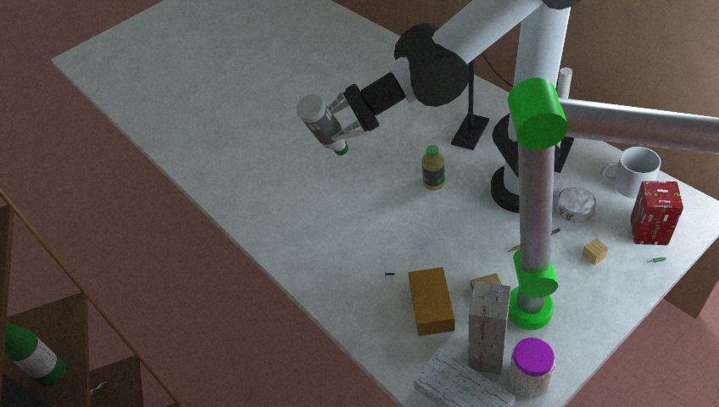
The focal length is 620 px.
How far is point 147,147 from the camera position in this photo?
5.892 ft

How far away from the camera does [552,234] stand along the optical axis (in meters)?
1.416

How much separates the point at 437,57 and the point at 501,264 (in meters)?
0.519

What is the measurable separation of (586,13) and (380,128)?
1.966 ft

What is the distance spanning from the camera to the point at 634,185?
142.6 cm

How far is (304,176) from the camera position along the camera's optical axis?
5.375ft

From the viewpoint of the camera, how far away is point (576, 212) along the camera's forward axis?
1.408m

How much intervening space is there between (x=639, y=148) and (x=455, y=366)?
0.689 metres

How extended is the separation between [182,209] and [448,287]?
143.9cm

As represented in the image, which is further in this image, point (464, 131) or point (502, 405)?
point (464, 131)

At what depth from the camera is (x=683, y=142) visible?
35.88 inches

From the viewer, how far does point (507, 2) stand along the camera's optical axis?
1071 mm

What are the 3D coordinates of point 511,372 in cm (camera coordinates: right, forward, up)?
(28.5, 116.3, -31.6)

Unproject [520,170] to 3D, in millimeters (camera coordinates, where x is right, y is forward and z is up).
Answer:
(250, 969, 51)

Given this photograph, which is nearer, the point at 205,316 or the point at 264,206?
the point at 264,206

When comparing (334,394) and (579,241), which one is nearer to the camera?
(579,241)

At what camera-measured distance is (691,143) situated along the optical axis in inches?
36.00

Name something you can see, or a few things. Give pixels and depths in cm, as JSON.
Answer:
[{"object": "bottle", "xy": [433, 169], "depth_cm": 149.3}, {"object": "mug", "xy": [636, 163], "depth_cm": 148.4}, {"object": "box", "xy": [431, 301], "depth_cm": 128.6}, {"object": "cube", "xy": [594, 251], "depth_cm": 133.5}]
